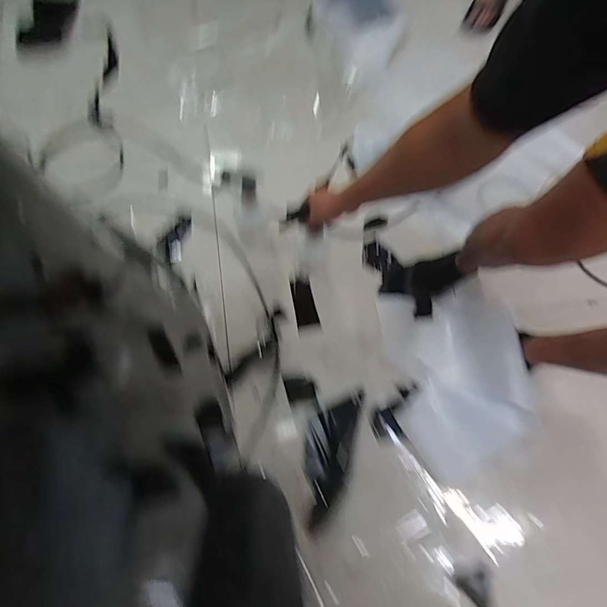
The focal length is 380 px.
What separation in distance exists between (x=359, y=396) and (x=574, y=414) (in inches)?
18.45

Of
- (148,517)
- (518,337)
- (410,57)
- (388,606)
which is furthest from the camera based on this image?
(410,57)

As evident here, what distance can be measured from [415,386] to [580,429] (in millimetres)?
360

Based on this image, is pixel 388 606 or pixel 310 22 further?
pixel 310 22

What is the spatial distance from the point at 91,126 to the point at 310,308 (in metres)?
0.764

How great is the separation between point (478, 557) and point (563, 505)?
22.9 cm

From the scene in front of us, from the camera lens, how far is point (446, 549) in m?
0.846

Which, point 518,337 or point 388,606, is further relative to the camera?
point 518,337

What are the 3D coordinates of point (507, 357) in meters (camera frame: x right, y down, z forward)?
(0.489, 0.128, 0.912)

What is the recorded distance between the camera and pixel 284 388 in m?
0.906

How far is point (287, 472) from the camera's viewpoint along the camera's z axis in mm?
863

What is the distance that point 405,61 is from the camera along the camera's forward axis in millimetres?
1163

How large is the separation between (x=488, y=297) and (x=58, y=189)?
114.4cm

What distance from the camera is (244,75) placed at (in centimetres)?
126.6

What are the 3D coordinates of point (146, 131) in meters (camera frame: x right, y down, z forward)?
(-0.437, -0.479, 1.057)

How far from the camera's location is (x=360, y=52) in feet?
4.007

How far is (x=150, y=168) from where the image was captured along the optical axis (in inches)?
42.42

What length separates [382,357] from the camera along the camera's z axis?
0.926 metres

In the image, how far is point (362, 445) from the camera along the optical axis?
0.897 metres

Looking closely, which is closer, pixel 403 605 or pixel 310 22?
pixel 403 605

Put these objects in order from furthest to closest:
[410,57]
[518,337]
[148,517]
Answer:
1. [410,57]
2. [518,337]
3. [148,517]

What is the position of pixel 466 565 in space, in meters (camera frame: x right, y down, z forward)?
(0.357, 0.574, 0.835)

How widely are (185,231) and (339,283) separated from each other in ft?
1.442
